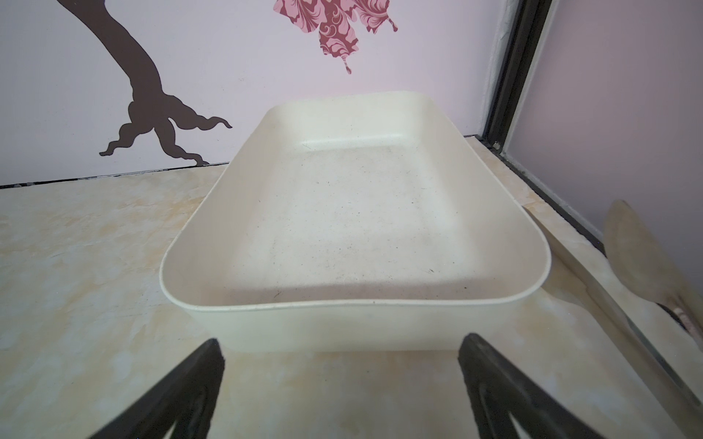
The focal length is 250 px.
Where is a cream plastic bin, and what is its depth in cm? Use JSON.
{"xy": [357, 238], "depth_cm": 27.3}
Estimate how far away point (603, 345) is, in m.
0.177
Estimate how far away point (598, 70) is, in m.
0.290
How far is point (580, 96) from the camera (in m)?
0.314
